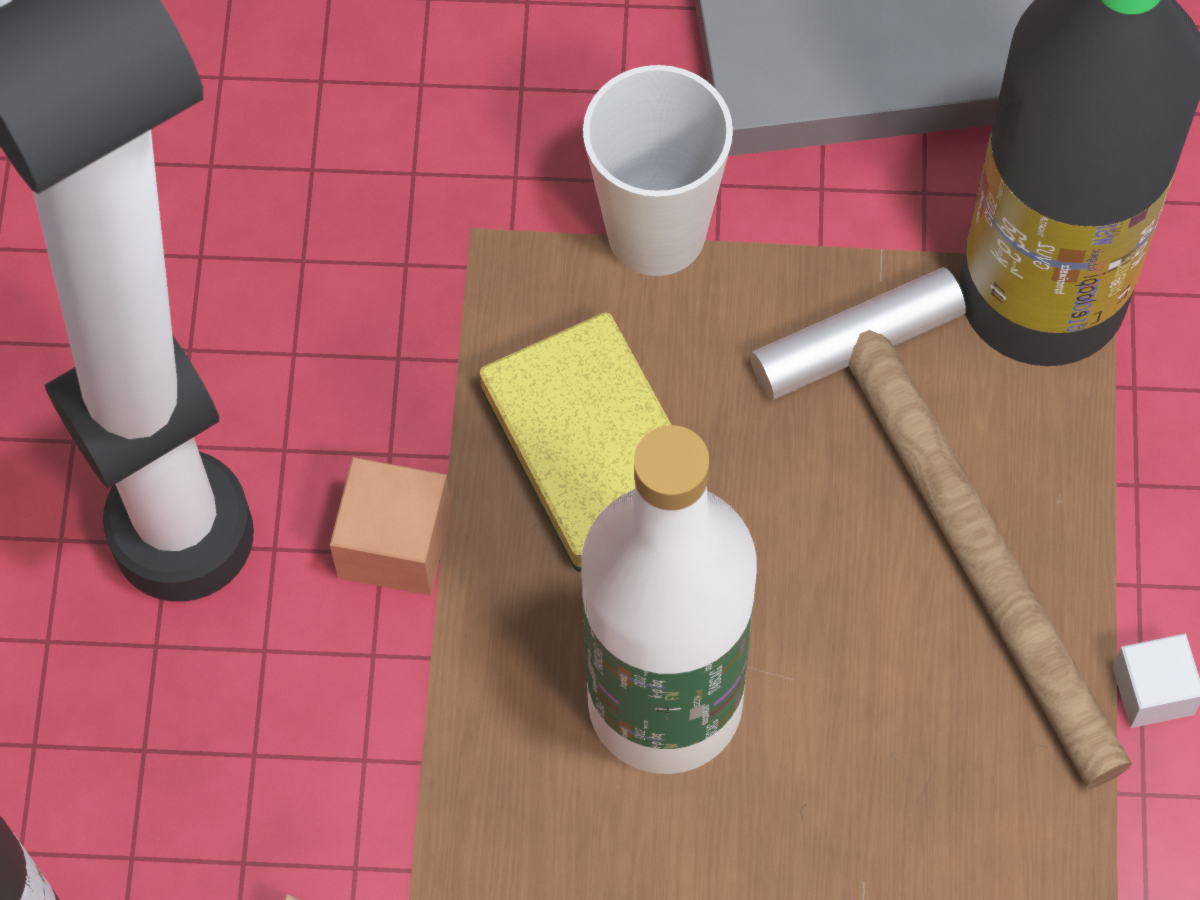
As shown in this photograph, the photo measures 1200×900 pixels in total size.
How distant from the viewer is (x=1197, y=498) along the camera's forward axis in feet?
4.930

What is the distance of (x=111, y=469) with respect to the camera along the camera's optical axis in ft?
4.359

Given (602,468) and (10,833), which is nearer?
(10,833)

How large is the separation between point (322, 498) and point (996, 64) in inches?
16.55

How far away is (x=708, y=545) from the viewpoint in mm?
1247

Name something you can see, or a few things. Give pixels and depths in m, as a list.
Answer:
- block (391,526): 1.450 m
- bottle (667,611): 1.263 m

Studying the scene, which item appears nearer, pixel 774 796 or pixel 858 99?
pixel 774 796

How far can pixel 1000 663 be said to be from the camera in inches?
57.82

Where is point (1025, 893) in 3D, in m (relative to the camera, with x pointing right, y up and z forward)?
(0.203, -0.211, 1.423)

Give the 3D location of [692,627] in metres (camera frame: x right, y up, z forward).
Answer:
(0.039, -0.076, 1.271)

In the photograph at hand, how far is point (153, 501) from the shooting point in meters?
1.402

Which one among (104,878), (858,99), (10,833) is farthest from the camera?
(858,99)

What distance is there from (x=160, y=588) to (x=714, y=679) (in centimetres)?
30.0

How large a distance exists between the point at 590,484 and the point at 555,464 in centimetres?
2.1

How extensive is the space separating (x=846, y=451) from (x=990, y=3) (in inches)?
10.26

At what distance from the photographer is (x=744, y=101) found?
1.562m

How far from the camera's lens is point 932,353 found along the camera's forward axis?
1.535m

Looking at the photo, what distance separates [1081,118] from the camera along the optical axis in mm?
1312
